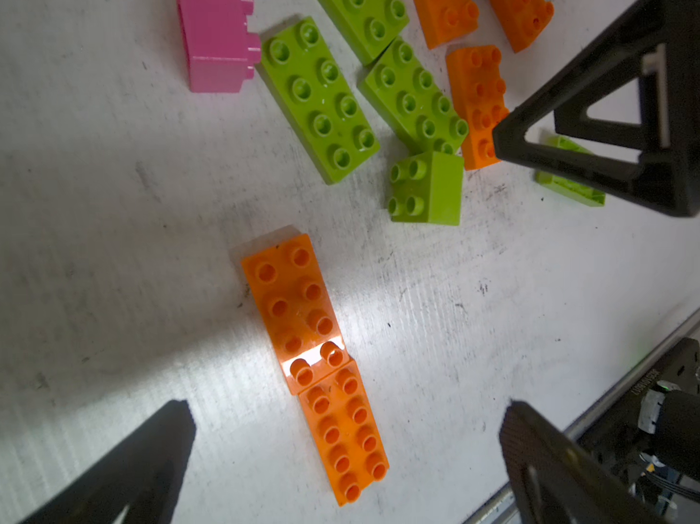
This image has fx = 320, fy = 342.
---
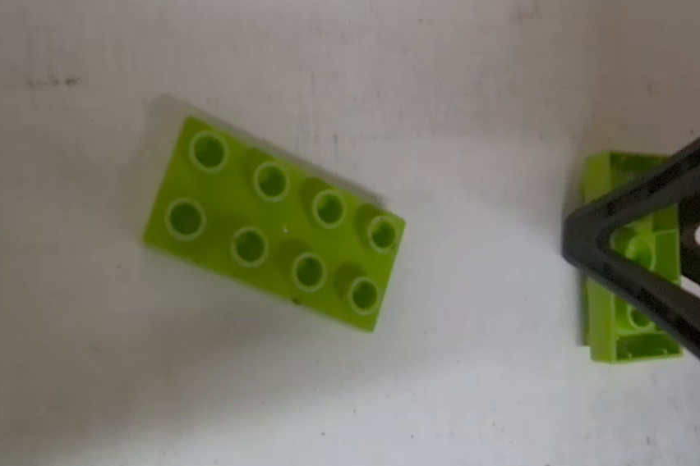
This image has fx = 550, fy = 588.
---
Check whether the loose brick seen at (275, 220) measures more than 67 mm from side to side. no
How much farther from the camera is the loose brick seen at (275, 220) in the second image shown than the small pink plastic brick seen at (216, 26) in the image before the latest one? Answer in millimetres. 34 mm
